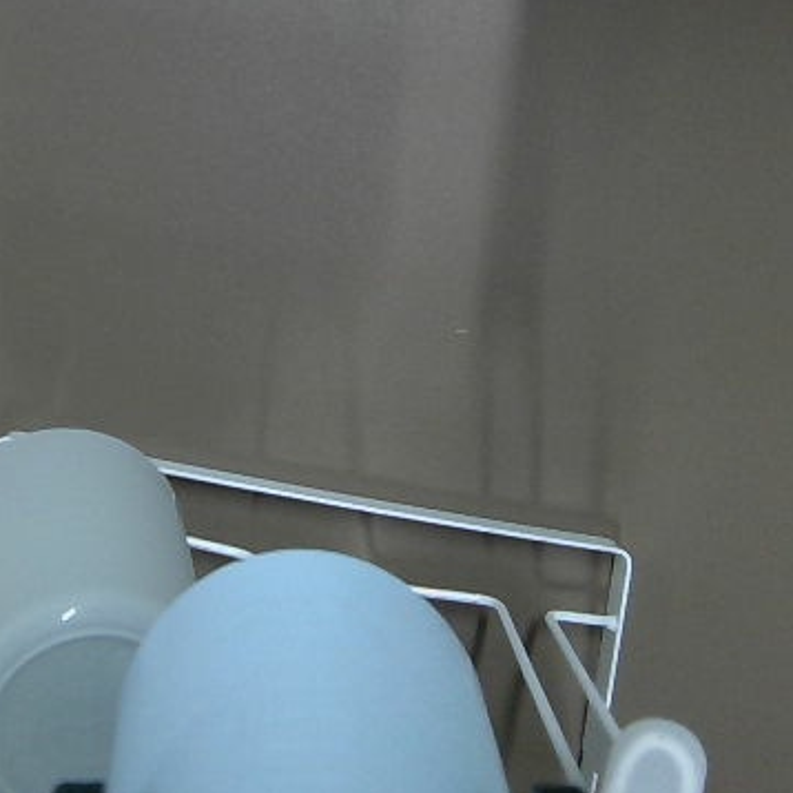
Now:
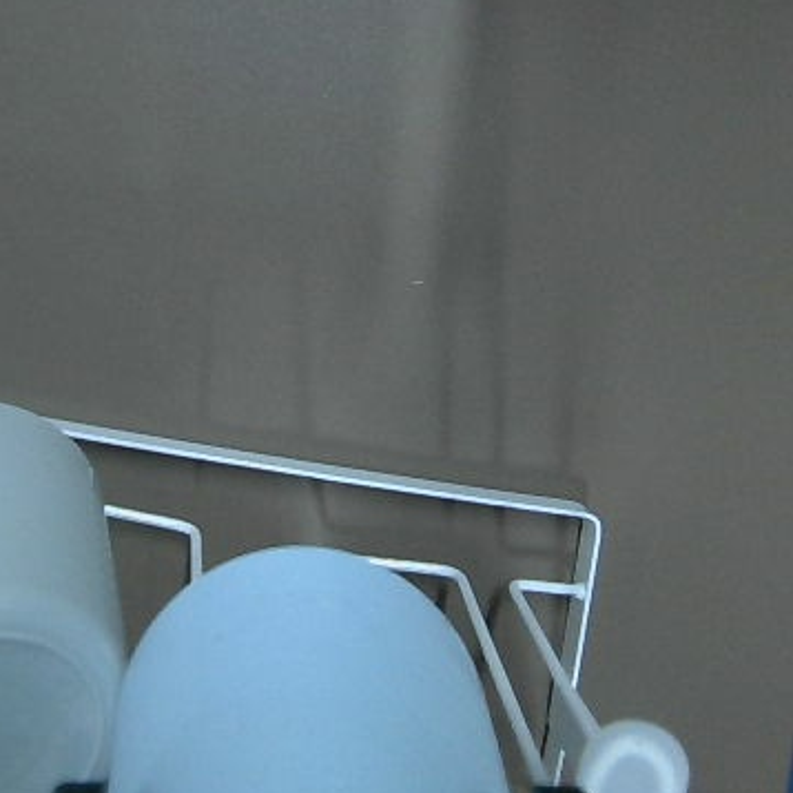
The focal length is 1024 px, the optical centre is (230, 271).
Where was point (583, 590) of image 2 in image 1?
[615, 621]
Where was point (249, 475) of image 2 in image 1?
[302, 508]
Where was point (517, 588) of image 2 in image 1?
[553, 618]
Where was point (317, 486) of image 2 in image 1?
[366, 518]
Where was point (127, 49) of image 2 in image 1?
[196, 116]
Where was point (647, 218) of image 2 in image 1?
[675, 274]
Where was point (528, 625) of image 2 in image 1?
[564, 653]
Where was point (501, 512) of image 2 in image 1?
[538, 547]
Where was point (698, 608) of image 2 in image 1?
[725, 642]
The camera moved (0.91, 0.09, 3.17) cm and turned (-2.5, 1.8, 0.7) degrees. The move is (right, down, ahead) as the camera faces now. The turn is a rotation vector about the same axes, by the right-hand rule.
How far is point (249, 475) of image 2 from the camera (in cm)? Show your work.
Same point in image 1: (302, 508)
Lens distortion: small
Corrected for the turn = (302, 508) rotated by (2.5, -1.8, -0.7) degrees = (272, 460)
Disparity in x = 272 − 249 = 23 px
Pixels from centre = 272 − 230 = 42 px
Depth = (focal length × move right − pixels from centre × move ahead) / disparity = (1024 × 0.91 − 42 × 3.17) / 23 = (931.84 − 133.14) / 23 = 798.7 / 23 = 34.7 cm
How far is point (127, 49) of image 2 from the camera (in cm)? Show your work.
Same point in image 1: (196, 116)
Lens distortion: small
Corrected for the turn = (196, 116) rotated by (2.5, -1.8, -0.7) degrees = (161, 70)
Disparity in x = 161 − 127 = 34 px
Pixels from centre = 161 − 230 = -69 px
Depth = (focal length × move right − pixels from centre × move ahead) / disparity = (1024 × 0.91 − (-69) × 3.17) / 34 = (931.84 − (-218.73)) / 34 = 1150.57 / 34 = 33.8 cm
